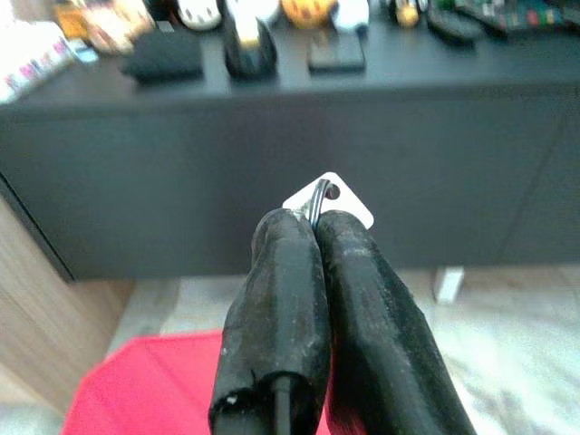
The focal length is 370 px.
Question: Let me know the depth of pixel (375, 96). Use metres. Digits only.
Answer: 0.454

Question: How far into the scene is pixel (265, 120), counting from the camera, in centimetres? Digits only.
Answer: 47.2

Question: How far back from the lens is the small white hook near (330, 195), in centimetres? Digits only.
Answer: 10.7

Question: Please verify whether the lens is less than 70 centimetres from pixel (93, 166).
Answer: Yes

